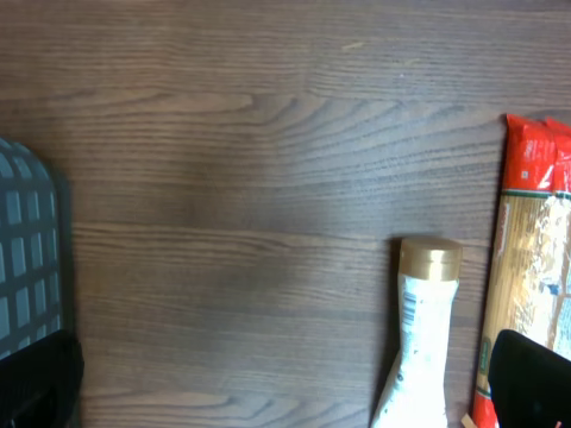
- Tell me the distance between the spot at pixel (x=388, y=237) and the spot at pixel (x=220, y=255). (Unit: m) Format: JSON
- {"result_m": 0.158}
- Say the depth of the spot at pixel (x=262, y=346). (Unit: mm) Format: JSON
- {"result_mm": 373}
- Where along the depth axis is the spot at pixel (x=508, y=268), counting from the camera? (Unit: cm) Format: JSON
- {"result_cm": 33.3}
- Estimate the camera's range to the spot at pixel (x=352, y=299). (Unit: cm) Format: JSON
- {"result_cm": 36.6}
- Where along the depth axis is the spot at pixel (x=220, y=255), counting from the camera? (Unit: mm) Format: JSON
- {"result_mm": 367}
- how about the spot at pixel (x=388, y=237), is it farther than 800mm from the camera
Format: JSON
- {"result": false}
